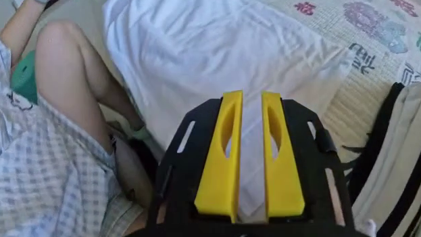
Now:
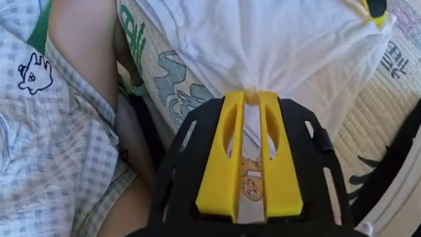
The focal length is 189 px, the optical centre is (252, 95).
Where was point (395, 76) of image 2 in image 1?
[365, 72]
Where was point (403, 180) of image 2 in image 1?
[385, 156]
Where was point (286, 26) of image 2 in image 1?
[262, 51]
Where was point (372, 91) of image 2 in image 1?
[345, 89]
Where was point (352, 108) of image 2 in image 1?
[329, 107]
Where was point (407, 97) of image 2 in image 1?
[379, 87]
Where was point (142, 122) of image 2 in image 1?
[148, 160]
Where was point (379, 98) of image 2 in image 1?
[352, 94]
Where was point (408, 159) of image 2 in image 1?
[387, 138]
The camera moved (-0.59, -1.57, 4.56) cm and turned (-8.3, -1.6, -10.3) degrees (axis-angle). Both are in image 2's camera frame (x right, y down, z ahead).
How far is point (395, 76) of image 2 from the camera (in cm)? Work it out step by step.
In image 1: (365, 72)
Lens distortion: too large to triangulate
Depth ≈ 24.7 cm
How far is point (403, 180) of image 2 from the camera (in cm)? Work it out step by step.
In image 1: (385, 156)
Lens distortion: too large to triangulate
Depth ≈ 15.1 cm
